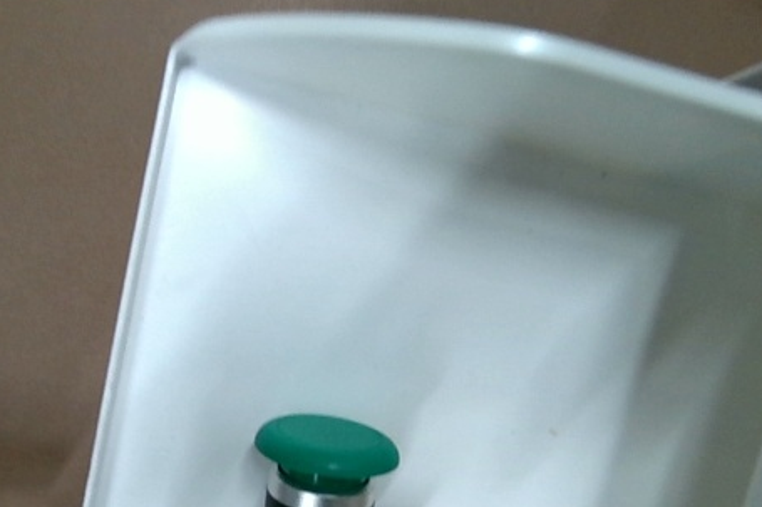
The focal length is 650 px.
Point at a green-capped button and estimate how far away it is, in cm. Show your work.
Position in the image: (325, 454)
Opposite edges: (255, 440), (393, 468)
Span in the image = sqrt((393 - 255)^2 + (468 - 440)^2) = 141 px
Real span ≈ 3.6 cm
Distance = focal length * real span / span in the image = 650 * 3.6 / 141 = 16.6 cm
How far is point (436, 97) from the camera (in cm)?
16.9
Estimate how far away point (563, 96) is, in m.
0.15
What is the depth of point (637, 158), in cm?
18.1
